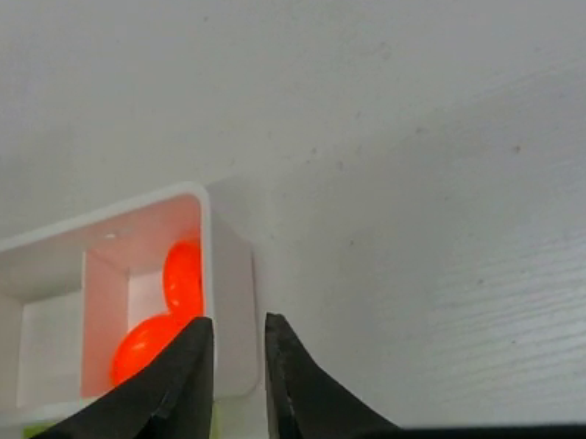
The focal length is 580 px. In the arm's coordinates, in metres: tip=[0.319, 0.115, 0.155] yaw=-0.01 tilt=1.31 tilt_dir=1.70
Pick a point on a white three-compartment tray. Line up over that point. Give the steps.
White three-compartment tray: at (41, 304)
Where the gripper would land: (391, 400)
Gap right in the picture ≈ -0.218 m
Gap up in the picture ≈ 0.077 m
Picture right, in the arm's axes = (cos(yaw), sin(yaw)) = (cos(-0.01), sin(-0.01)) = (1.000, -0.010)
Picture up, in the arm's axes = (-sin(yaw), cos(yaw)) = (0.010, 1.000)
Move = gap right * picture right + gap up * picture up = -0.218 * (1.000, -0.010) + 0.077 * (0.010, 1.000) = (-0.217, 0.079) m
Target = tip + move = (0.319, 0.115) + (-0.217, 0.079) = (0.102, 0.194) m
Length of the move = sqrt((-0.217)^2 + 0.079^2) = 0.231 m
Lined up before moving (within 0.02 m)? 0.231 >= 0.02, so no
